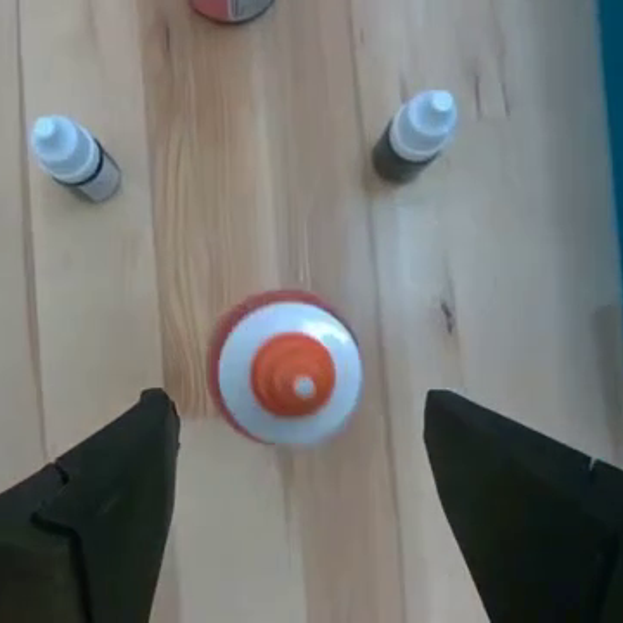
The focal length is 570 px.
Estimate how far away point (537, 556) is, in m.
0.072
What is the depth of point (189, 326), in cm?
20.3
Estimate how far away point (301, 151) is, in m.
0.205
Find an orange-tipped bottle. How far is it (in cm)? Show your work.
Position in the image: (284, 348)
Endpoints: (208, 367), (360, 367)
Span in the image = 360 - 208 = 152 px
True span ≈ 2.9 cm
Distance = focal length · true span / span in the image = 570 · 2.9 / 152 = 10.9 cm
